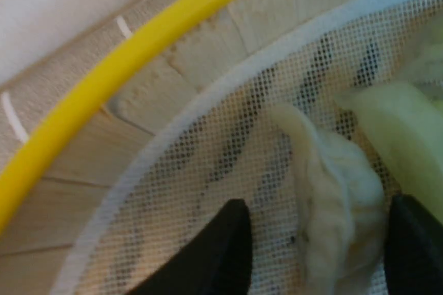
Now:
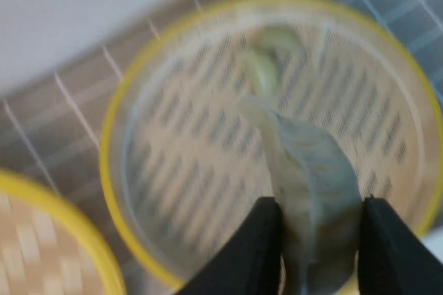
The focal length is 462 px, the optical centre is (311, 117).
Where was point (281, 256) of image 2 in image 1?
on the gripper
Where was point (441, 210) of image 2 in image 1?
out of view
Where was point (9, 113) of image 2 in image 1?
out of view
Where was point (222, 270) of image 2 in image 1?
on the gripper
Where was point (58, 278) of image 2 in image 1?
out of view
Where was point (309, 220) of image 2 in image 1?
moved
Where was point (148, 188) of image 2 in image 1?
out of view
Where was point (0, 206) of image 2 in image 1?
out of view
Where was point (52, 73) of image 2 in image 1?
out of view
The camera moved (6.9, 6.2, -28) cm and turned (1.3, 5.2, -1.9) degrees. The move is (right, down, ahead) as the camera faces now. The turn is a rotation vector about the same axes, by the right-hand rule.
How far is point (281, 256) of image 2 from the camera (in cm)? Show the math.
In image 1: it moves with the camera, so can't triangulate
Depth: about 10.2 cm
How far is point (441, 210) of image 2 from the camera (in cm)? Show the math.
In image 1: out of view, so can't triangulate
Depth: about 40.7 cm
